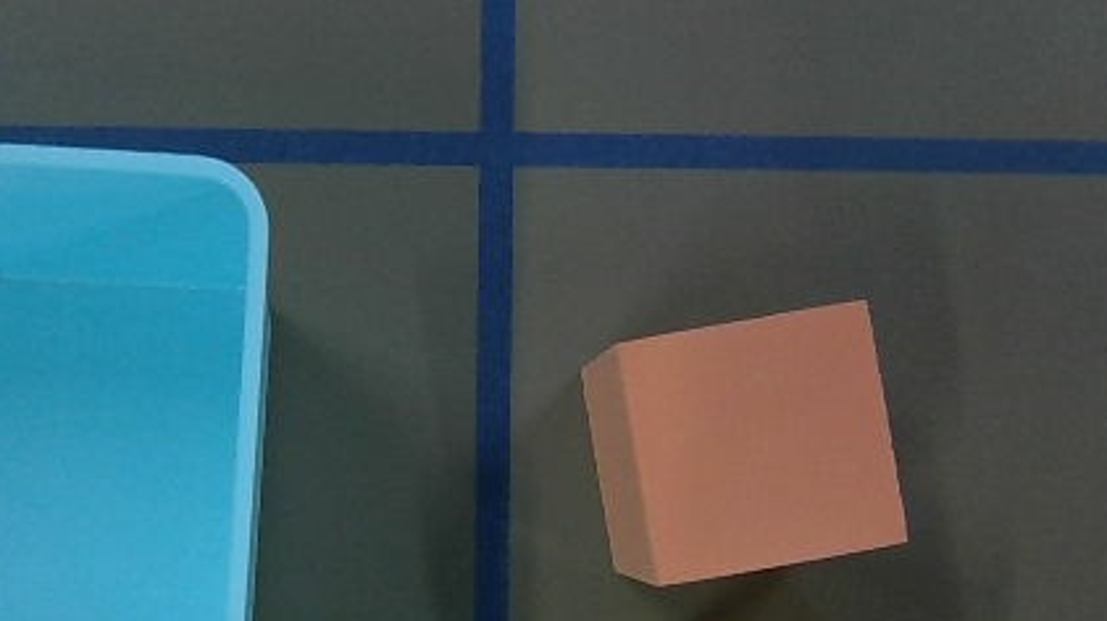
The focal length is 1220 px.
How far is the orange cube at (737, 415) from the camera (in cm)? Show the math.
Actual size: about 6.1 cm
Endpoints: (722, 325), (764, 569)
Size in pixels = sqrt((764 - 722)^2 + (569 - 325)^2) = 248 px
Distance from the camera = focal length * actual size / size in pixels = 1220 * 6.1 / 248 = 30.0 cm
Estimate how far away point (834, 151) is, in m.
0.360
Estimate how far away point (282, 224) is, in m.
0.361
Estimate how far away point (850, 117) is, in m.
0.360
